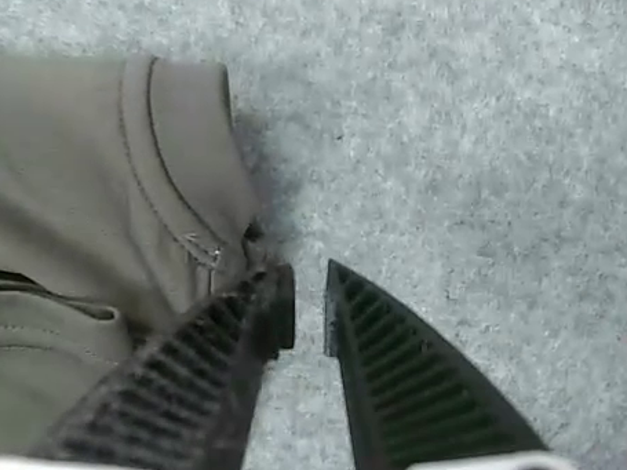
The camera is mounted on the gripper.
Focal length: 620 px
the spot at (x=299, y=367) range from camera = 7.9 inches
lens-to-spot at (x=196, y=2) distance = 7.4 inches
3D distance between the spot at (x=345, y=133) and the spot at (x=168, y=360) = 4.3 inches
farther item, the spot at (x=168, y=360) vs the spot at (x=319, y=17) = the spot at (x=319, y=17)
